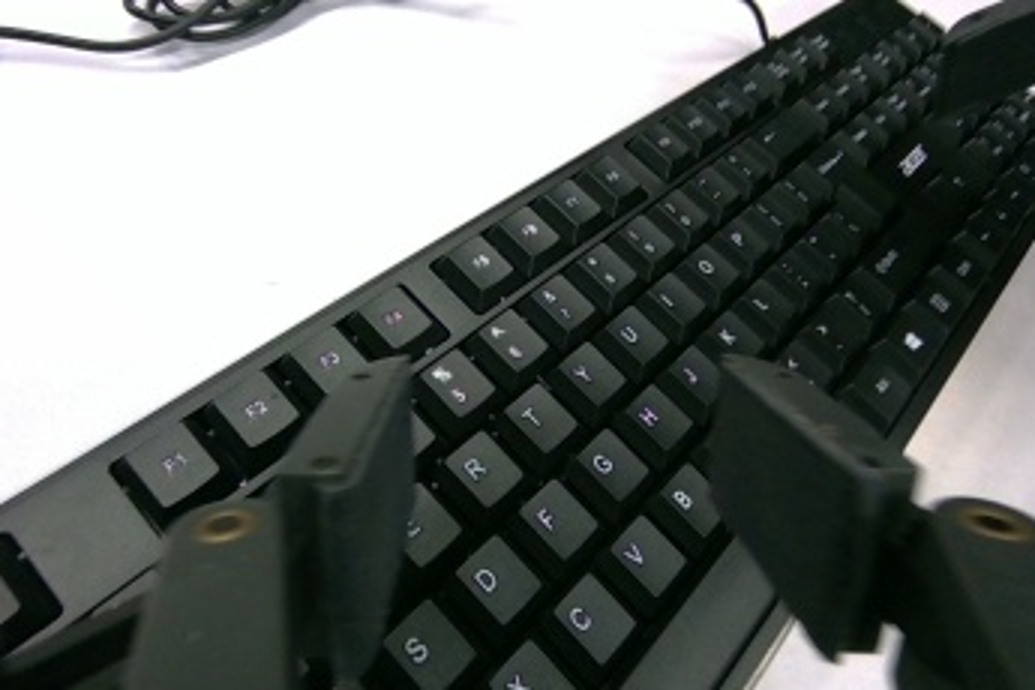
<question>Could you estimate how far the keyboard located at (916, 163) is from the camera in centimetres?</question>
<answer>25.1 centimeters or so.</answer>
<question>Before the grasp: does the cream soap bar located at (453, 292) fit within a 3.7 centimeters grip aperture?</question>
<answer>I don't see any cream soap bar in this image.</answer>
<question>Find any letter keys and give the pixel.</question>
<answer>(616, 466)</answer>
